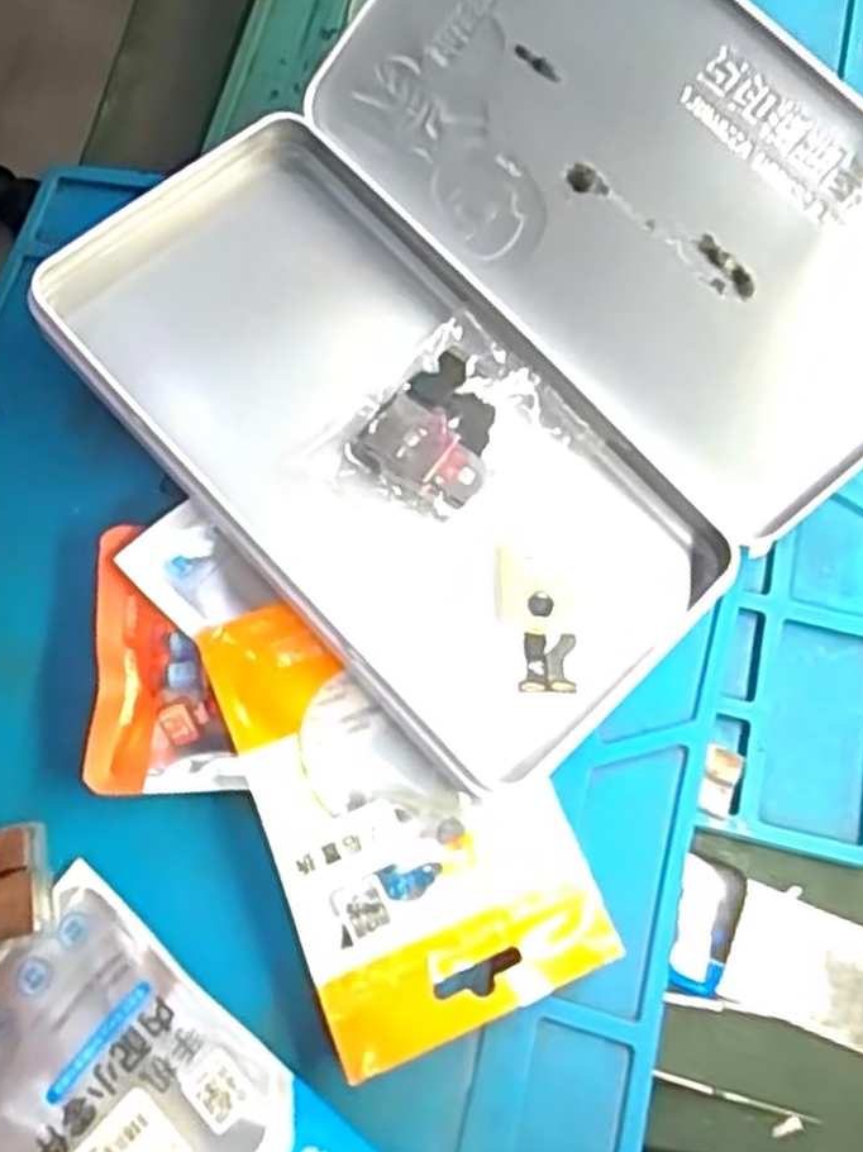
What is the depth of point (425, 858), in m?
0.262
